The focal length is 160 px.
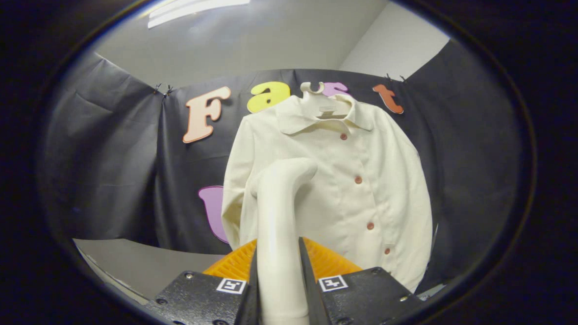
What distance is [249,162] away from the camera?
27.5cm

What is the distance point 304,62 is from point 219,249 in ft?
8.522

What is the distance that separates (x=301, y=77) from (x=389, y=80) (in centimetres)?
74.9

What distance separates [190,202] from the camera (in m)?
0.578

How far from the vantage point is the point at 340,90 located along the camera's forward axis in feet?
2.613

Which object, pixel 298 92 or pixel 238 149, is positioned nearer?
pixel 238 149

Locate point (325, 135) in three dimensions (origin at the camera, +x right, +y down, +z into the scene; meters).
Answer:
(0.070, -0.060, 0.300)

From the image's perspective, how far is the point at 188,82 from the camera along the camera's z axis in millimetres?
1690

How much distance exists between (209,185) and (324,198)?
1.698ft

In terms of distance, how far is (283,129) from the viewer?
0.300m

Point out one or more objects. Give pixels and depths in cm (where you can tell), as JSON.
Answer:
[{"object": "pale hanger", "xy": [315, 93]}, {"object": "garment steamer", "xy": [280, 223], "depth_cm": 11.4}, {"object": "ceiling light", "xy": [196, 5]}, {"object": "shirt", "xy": [339, 184], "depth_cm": 26.3}, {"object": "black cloth wall", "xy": [109, 159]}]

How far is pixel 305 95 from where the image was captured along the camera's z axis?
0.381 m

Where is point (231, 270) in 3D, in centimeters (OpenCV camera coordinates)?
(-3.7, 8.0, 7.6)

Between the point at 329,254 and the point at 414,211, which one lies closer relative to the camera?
the point at 329,254

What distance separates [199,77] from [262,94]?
1767mm

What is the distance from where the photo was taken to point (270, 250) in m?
0.095

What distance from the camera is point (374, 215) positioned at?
0.784ft

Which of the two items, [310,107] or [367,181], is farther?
[310,107]
